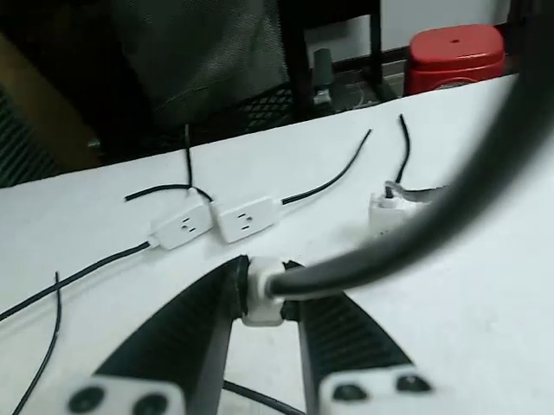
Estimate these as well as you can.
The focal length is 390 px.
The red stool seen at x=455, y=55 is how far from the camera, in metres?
0.980 metres from the camera.
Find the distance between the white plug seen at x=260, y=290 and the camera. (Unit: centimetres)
About 12.2 centimetres from the camera.
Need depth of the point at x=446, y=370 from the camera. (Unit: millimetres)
222 millimetres or so.
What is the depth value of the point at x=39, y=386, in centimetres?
I'd estimate 28.6 centimetres.
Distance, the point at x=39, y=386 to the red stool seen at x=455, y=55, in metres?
It's about 1.059 metres.
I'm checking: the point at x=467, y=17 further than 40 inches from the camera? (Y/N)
Y
